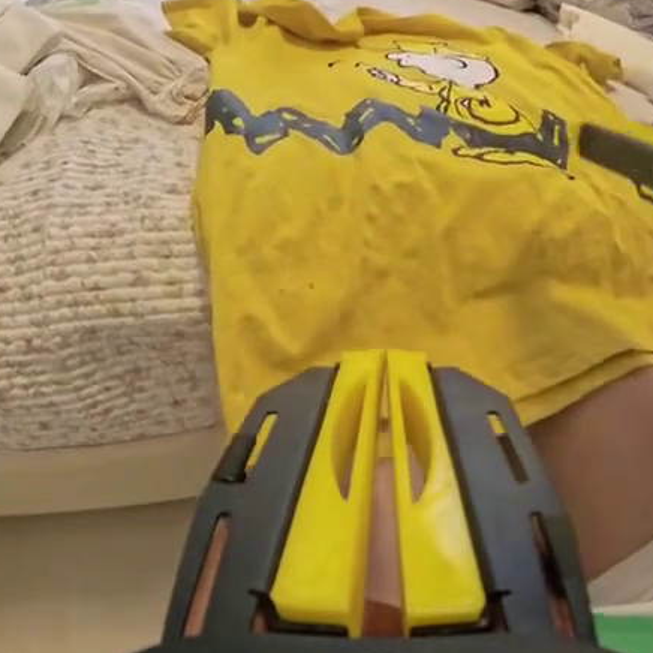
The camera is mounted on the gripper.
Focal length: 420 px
Operator: Who is nearer to the camera, the spot at pixel 486,74 or the spot at pixel 276,241?
Robot: The spot at pixel 276,241
Operator: Work out how far the spot at pixel 183,436 is from the camera's viewpoint. Give it in inches.
Robot: 16.2 in
Operator: What's the z-distance of the spot at pixel 372,105 from the camera, in inches?
Robot: 16.6 in
Operator: Which of the spot at pixel 533,158 or the spot at pixel 334,629 is the shorter distance from the camera?
Robot: The spot at pixel 334,629
Operator: how far the spot at pixel 183,436 from the spot at pixel 486,74
Give it in inches.
Robot: 24.9 in
Operator: What is the Euclidean distance between the spot at pixel 369,42 and the spot at pixel 276,241, in inches?
Robot: 20.0 in
Operator: What's the depth of the spot at pixel 369,42 in this frame, in inches?
Robot: 23.6 in
